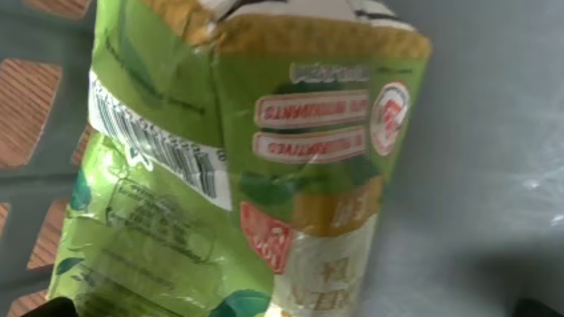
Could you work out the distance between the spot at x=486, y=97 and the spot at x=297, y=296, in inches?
2.4 inches
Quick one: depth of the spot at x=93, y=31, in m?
0.091 meters
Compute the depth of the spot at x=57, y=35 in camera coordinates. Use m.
0.085 meters
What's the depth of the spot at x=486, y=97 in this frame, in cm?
9.8 centimeters
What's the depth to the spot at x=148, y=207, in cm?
9.5 centimeters
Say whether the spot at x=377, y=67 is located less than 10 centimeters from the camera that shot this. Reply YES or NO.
YES
